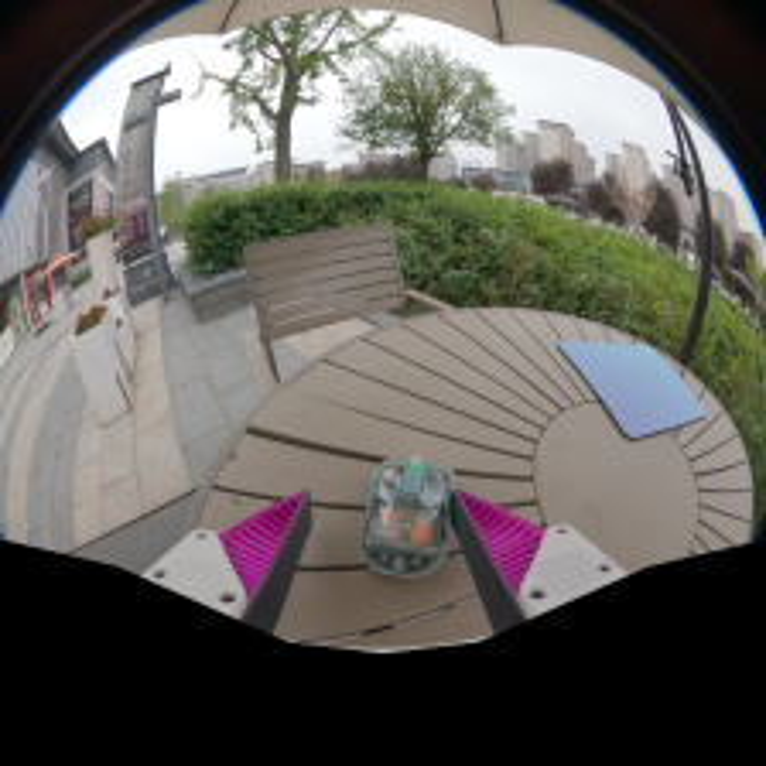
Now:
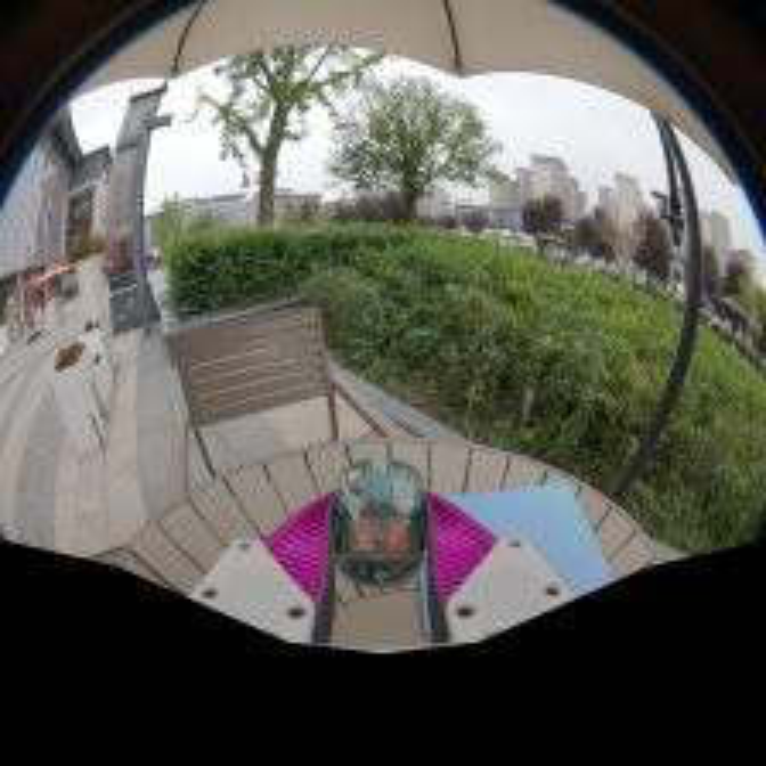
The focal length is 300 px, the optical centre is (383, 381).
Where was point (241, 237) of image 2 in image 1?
[264, 193]
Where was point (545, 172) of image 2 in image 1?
[552, 137]
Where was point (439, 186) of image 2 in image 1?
[451, 147]
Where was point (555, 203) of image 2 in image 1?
[565, 166]
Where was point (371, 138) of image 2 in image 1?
[382, 101]
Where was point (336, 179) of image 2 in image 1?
[350, 141]
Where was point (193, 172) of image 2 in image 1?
[203, 143]
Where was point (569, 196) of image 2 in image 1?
[577, 161]
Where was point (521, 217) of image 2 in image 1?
[531, 179]
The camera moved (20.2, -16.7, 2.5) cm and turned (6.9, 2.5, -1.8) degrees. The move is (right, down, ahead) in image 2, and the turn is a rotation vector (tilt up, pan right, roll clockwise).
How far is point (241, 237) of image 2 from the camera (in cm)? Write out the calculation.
In image 1: (264, 193)
Lens distortion: too large to triangulate
Estimated depth ≈ 257.9 cm
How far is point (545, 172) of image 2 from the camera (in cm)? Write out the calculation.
In image 1: (552, 137)
Lens distortion: too large to triangulate
Estimated depth ≈ 395.1 cm
